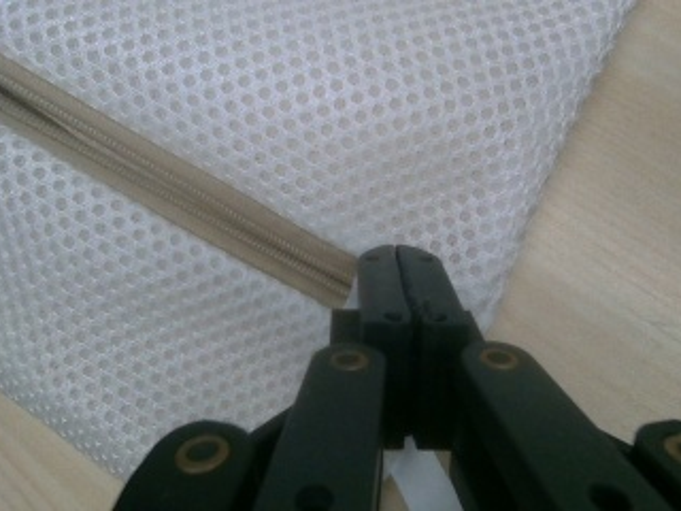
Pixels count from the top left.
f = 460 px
Work out how far the point at (x=624, y=290) is from the camera's viewpoint. Report lengths in inches.
=> Somewhere near 4.1 in.
Is the point at (x=258, y=90) out past 10 in from the camera?
=> nope
Is the point at (x=371, y=292) nearer to the camera than the point at (x=675, y=207), or the other way round?
=> The point at (x=371, y=292) is closest.
distance from camera to the point at (x=409, y=175)? Report lengths in inches.
=> 3.9 in, roughly.
At what distance from the camera does the point at (x=556, y=262) appear? Report lengths in inches.
=> It's roughly 4.3 in from the lens.
At what distance from the camera does the point at (x=405, y=94) appear? Report lengths in inches.
=> The depth is 3.9 in.
Let me check the distance from the point at (x=258, y=90) to the point at (x=371, y=292). Report lengths in inches.
=> They're about 2.6 in apart.
